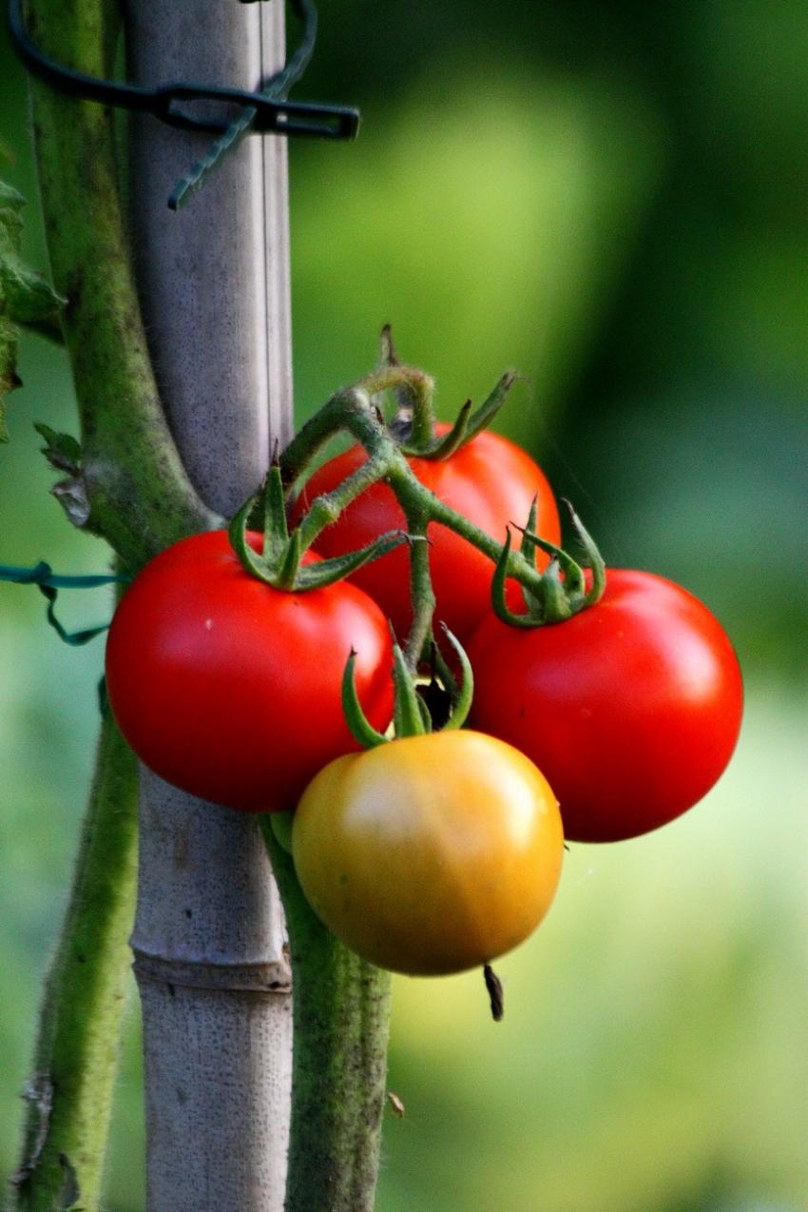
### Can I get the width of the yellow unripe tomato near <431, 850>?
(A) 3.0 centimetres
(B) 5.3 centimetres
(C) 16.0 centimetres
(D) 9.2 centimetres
(B) 5.3 centimetres

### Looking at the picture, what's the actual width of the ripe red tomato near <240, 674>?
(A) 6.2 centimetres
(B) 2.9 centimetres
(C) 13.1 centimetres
(A) 6.2 centimetres

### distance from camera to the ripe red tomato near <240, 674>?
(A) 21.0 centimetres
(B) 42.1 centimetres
(B) 42.1 centimetres

